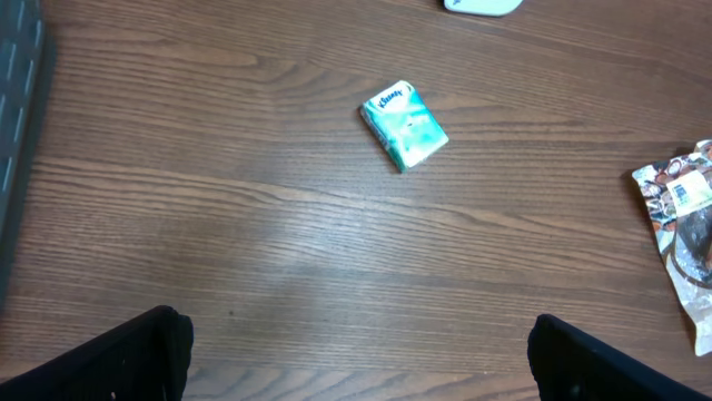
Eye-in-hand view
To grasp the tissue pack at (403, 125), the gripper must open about 5.5 centimetres.
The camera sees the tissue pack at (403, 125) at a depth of 33.7 centimetres.
